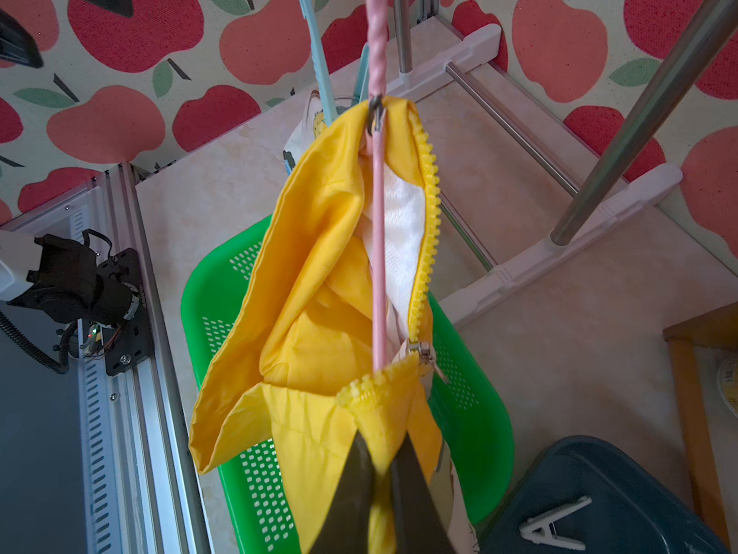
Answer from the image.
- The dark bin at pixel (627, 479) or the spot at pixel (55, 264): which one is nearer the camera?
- The dark bin at pixel (627, 479).
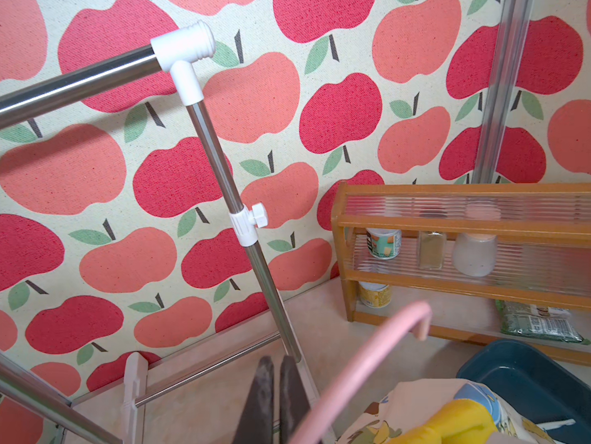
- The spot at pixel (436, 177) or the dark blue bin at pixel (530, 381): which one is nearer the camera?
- The dark blue bin at pixel (530, 381).
